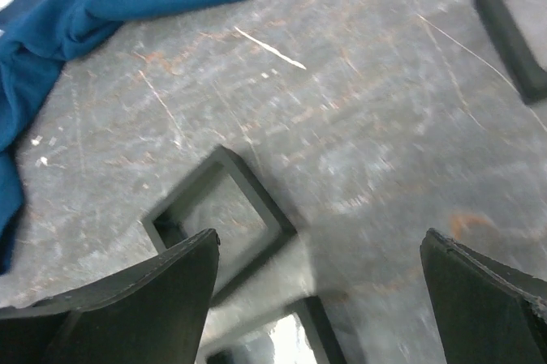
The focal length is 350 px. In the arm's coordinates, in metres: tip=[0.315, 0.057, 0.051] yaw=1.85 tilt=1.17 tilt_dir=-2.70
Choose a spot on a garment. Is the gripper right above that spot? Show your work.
Garment: at (55, 34)
Spot straight below the gripper: (347, 245)
Error right in the image ≈ -0.256 m
Error up in the image ≈ 0.191 m
Image right, in the arm's axes = (cos(yaw), sin(yaw)) = (cos(1.85), sin(1.85)) = (-0.276, 0.961)
Image up, in the arm's axes = (-sin(yaw), cos(yaw)) = (-0.961, -0.276)
Move = error right * image right + error up * image up = -0.256 * (-0.276, 0.961) + 0.191 * (-0.961, -0.276) = (-0.113, -0.299) m
New position = tip + move = (0.315, 0.057) + (-0.113, -0.299) = (0.202, -0.242) m
Length of the move = sqrt((-0.113)^2 + (-0.299)^2) = 0.320 m
Lined up (within 0.02 m)? 0.320 >= 0.02, so no
